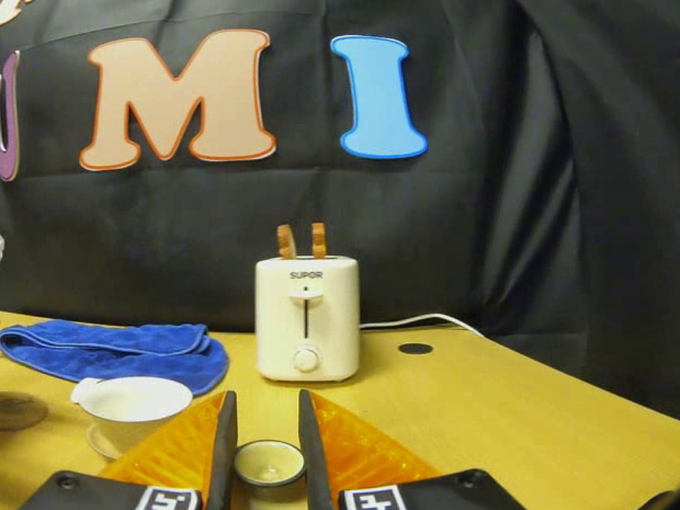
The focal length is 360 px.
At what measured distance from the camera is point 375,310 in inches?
26.77

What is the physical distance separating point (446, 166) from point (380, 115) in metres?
0.172

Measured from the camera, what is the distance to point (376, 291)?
2.201 feet

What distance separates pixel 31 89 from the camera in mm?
459

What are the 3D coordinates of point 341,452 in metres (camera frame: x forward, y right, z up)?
(0.095, 0.004, -0.071)

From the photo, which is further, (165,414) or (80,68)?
(80,68)

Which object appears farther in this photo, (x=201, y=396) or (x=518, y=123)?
(x=518, y=123)

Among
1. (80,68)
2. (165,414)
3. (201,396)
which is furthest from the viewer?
(80,68)

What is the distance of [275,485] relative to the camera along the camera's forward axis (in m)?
0.093

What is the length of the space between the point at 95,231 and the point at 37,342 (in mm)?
295

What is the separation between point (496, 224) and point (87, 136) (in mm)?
860

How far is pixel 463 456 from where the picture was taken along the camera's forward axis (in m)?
0.240

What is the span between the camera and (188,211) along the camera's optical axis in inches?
23.57

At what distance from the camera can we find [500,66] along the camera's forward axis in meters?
0.645

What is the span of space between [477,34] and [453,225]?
548 millimetres

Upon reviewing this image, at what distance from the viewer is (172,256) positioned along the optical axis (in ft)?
2.000

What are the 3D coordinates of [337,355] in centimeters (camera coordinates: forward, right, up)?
(41.2, 0.0, -14.0)

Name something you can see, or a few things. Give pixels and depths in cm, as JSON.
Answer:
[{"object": "yellow wooden table", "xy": [534, 410], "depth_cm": 29.5}, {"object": "folded blue towel", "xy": [112, 351], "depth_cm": 41.4}, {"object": "round brown coaster", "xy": [4, 410], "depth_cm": 19.6}, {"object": "open white teacup", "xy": [131, 410], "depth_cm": 20.0}, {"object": "white toaster", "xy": [306, 318], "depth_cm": 40.7}]
